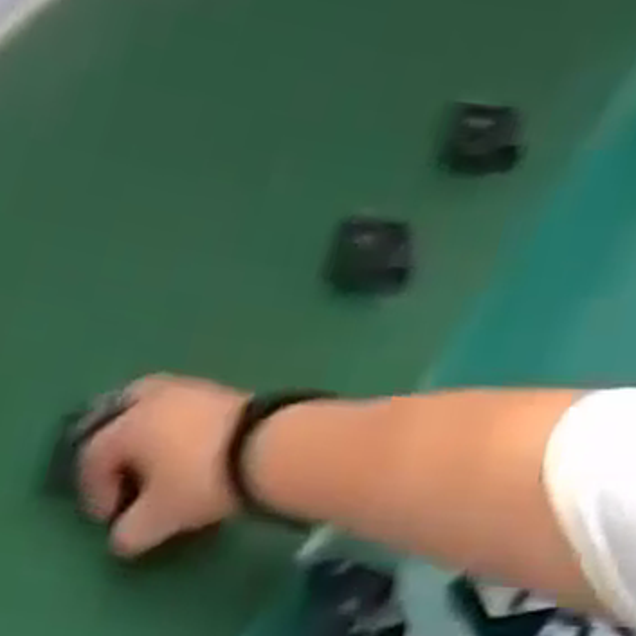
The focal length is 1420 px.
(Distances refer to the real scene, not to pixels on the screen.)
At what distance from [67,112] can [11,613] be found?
418mm

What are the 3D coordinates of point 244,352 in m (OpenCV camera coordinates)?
(-0.064, 0.030, 1.224)

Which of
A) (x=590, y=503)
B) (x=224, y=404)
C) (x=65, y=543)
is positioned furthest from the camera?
(x=65, y=543)

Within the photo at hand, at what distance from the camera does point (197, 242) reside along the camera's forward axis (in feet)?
3.836

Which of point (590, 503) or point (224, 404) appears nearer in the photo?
point (590, 503)

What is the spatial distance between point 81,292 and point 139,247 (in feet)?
0.199

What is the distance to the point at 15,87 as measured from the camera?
3.434 ft

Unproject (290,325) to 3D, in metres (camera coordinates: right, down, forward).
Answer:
(-0.023, 0.006, 1.218)

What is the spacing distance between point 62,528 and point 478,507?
1.053 ft

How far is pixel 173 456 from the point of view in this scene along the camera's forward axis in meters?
0.707

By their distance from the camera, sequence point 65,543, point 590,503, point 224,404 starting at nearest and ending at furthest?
point 590,503, point 224,404, point 65,543

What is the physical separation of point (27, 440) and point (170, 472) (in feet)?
1.772

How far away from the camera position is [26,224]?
112.5cm

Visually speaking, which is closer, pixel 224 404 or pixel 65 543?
pixel 224 404

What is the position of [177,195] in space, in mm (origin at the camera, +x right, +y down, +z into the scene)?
(-112, -98, 1136)

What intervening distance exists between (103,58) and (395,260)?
1.012ft

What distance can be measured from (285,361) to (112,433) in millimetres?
503

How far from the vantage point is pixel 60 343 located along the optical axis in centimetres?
118.7

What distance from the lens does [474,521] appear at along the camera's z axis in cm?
56.3

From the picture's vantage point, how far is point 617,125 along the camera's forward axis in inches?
40.62

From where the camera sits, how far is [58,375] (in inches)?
47.18

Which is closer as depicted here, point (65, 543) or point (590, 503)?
point (590, 503)

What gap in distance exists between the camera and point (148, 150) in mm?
1107
